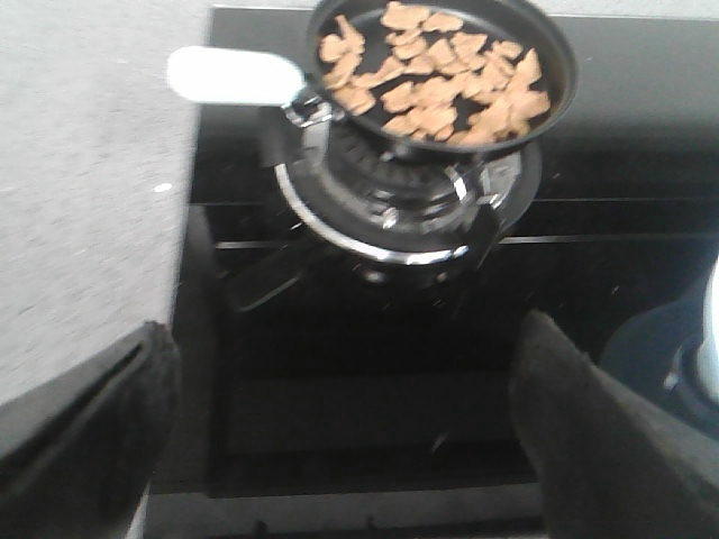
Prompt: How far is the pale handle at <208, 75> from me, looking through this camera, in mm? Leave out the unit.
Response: 255

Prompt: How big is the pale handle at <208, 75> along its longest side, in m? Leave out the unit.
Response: 0.066

